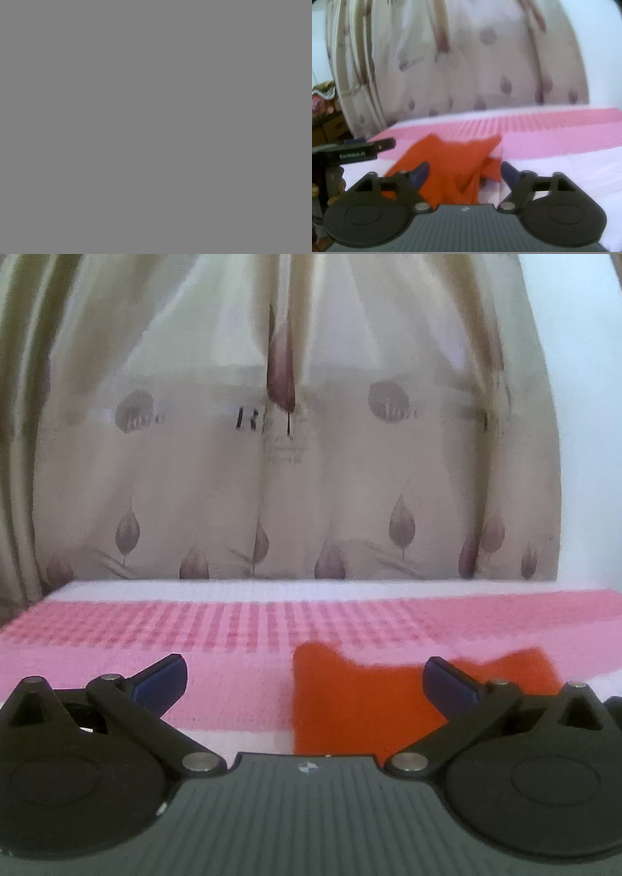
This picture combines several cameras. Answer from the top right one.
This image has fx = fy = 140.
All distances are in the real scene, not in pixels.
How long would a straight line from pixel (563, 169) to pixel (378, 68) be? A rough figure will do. 89 centimeters.
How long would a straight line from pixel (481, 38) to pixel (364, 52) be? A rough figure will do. 69 centimeters.
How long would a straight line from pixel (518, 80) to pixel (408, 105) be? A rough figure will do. 59 centimeters.
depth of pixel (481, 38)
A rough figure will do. 52 centimeters.
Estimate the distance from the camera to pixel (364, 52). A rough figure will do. 61 centimeters.
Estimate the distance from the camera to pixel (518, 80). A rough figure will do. 56 centimeters.
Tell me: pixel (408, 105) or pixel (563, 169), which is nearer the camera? Pixel (563, 169).
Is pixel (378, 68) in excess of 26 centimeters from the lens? Yes.
